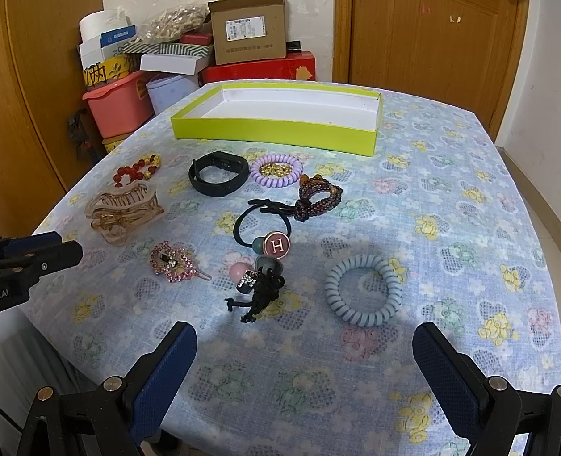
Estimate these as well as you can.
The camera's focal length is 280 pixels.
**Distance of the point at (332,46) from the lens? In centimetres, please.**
87.8

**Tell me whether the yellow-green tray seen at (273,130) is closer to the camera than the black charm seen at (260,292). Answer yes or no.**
no

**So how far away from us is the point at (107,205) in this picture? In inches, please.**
8.1

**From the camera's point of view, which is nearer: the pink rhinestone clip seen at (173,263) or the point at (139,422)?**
point at (139,422)

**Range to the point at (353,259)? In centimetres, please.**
18.2

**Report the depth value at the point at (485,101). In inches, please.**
36.0

